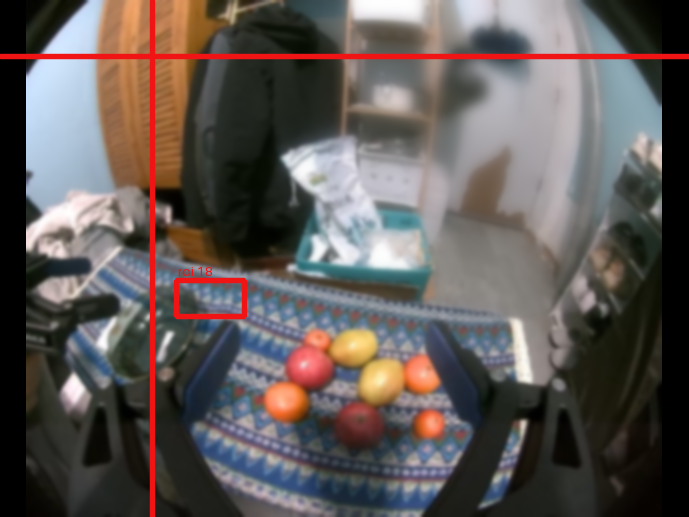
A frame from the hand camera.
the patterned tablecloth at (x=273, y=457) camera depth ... 24.8 cm
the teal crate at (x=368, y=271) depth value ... 59.5 cm
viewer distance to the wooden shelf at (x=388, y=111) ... 66.8 cm
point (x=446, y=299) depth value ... 98.4 cm
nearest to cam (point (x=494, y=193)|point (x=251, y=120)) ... point (x=251, y=120)
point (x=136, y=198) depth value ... 78.5 cm
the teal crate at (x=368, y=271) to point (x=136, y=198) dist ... 100.0 cm
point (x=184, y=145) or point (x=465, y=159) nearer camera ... point (x=184, y=145)
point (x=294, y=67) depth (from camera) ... 56.3 cm
